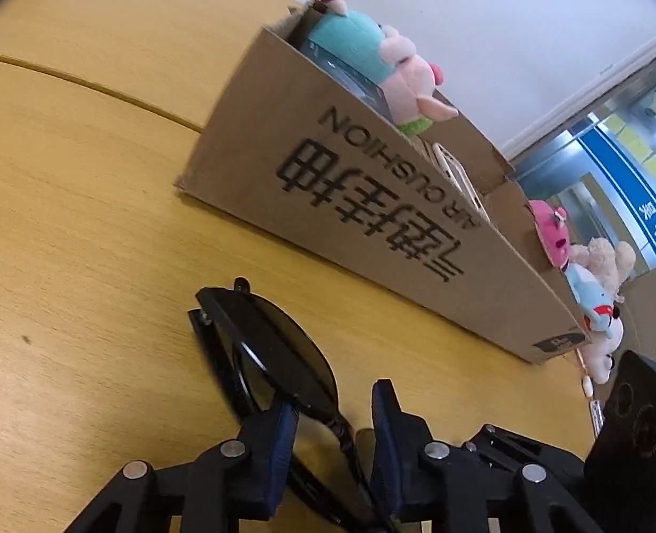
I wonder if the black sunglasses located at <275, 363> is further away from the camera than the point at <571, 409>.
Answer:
No.
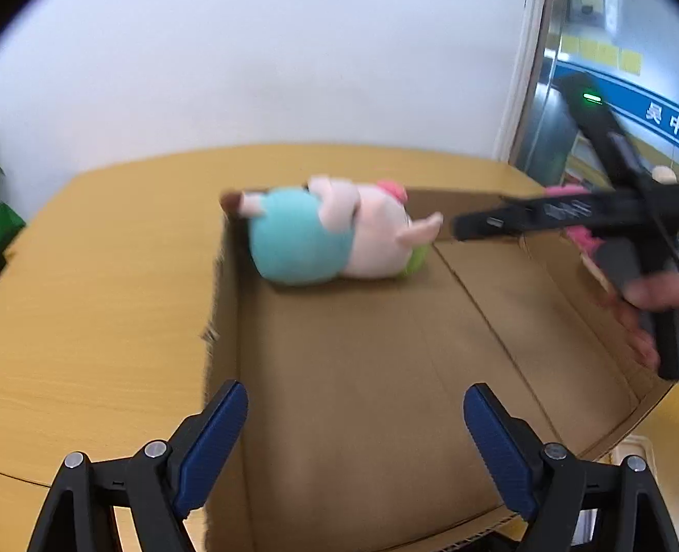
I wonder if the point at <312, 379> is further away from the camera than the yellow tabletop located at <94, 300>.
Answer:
No.
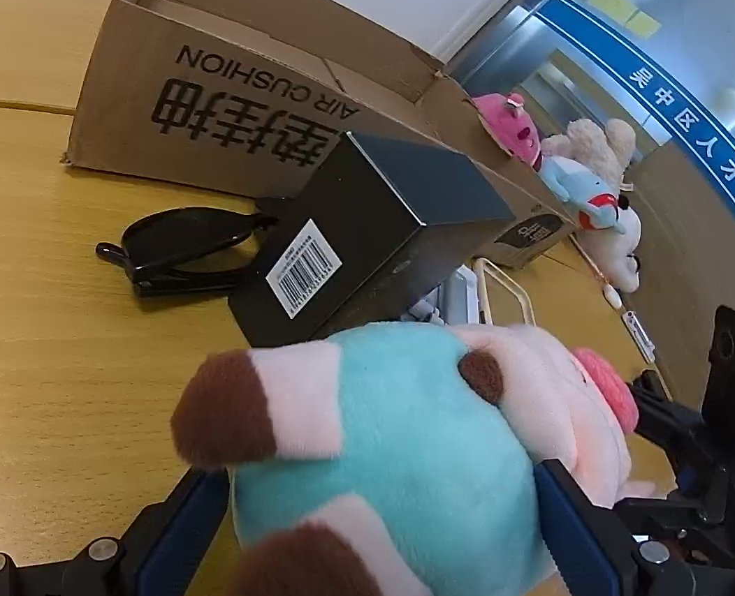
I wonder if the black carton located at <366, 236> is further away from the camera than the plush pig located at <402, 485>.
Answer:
Yes.
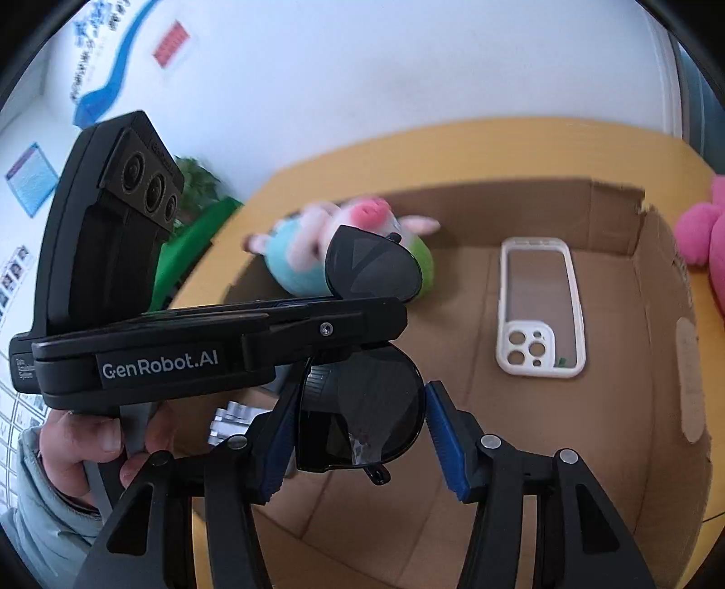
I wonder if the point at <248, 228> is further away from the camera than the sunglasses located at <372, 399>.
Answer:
Yes.
